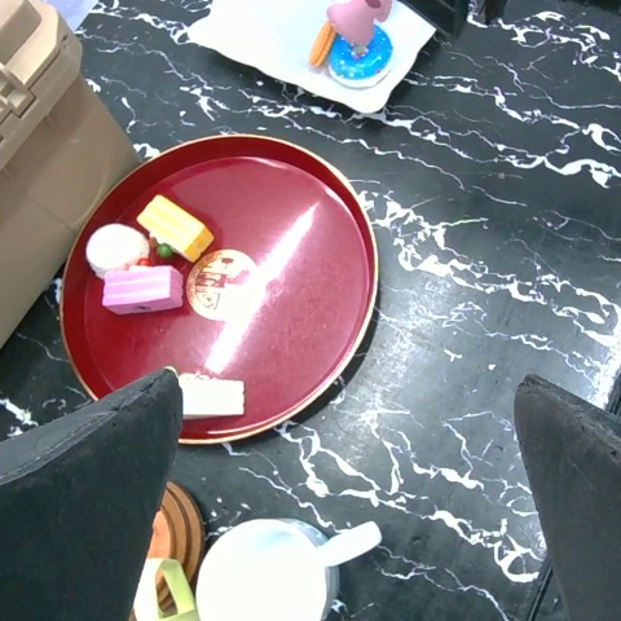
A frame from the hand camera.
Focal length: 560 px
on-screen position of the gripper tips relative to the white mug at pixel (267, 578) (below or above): above
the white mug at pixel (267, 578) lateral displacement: 6 cm left
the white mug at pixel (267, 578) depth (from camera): 37 cm
